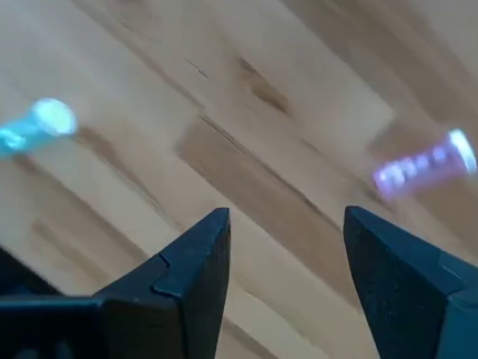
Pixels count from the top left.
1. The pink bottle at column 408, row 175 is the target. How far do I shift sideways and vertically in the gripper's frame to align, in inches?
Move the gripper 3.8 in right and 1.8 in down.
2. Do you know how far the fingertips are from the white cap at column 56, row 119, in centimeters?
The white cap at column 56, row 119 is 23.1 cm away.
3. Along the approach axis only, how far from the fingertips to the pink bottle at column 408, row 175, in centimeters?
13.9 cm ahead.
